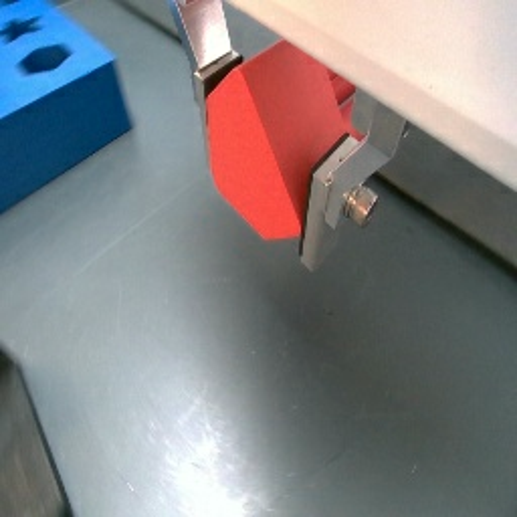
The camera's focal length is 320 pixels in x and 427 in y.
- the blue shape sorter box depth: 9.7 inches
